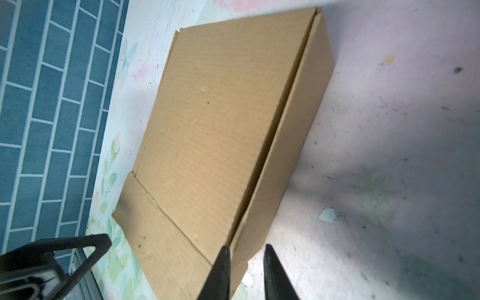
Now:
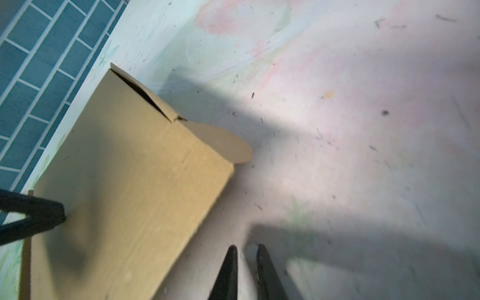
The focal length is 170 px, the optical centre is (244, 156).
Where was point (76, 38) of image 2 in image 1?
[94, 45]
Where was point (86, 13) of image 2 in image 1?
[96, 15]
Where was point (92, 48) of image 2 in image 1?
[110, 51]
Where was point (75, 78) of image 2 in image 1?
[104, 85]
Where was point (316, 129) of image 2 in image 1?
[379, 99]
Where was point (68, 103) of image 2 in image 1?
[106, 110]
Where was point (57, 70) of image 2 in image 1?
[88, 81]
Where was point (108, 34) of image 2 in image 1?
[120, 32]
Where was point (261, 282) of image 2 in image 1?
on the gripper
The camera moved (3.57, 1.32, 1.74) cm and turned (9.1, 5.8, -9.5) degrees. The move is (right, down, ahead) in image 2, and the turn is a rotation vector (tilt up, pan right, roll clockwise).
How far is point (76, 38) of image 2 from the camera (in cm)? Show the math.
Same point in image 1: (94, 45)
Lens distortion: small, but non-square pixels can throw off triangulation
Estimated depth ≈ 44.2 cm
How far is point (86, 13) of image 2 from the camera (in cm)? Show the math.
Same point in image 1: (96, 15)
Lens distortion: small, but non-square pixels can throw off triangulation
Estimated depth ≈ 44.8 cm
